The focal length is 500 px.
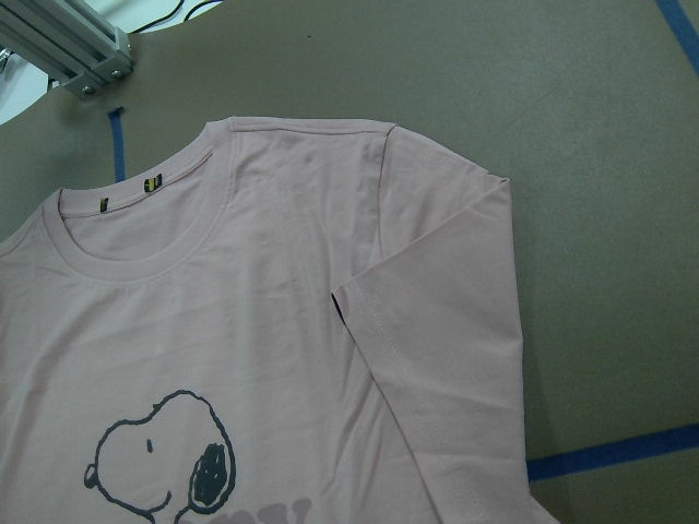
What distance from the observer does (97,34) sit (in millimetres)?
401

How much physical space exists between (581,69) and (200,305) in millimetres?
289

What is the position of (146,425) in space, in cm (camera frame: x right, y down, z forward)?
(-13.9, 11.2, 34.4)

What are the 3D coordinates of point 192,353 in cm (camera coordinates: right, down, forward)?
(-10.8, 6.4, 34.6)

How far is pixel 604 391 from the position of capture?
0.829ft

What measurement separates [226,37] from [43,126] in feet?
0.666

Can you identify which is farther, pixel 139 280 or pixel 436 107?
pixel 139 280

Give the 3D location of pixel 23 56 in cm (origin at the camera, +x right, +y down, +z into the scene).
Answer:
(-26.0, -16.2, 39.9)

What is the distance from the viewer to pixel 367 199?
1.078ft

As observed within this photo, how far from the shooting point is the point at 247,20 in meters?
0.415

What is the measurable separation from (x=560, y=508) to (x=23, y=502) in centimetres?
36.3

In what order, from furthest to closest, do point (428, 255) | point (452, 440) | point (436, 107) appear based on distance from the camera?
1. point (436, 107)
2. point (428, 255)
3. point (452, 440)

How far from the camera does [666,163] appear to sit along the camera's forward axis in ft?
0.888

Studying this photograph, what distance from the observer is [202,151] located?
0.392m

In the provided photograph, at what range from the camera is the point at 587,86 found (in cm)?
29.8

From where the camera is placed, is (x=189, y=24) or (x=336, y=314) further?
(x=189, y=24)

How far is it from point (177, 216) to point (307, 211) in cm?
11.0

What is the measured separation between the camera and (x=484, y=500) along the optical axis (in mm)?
253

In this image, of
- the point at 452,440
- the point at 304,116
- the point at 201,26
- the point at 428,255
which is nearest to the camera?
the point at 452,440

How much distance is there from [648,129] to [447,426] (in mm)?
197

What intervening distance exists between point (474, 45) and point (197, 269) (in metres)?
0.245

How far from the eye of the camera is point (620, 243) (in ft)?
0.880

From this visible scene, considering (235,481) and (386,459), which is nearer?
(386,459)
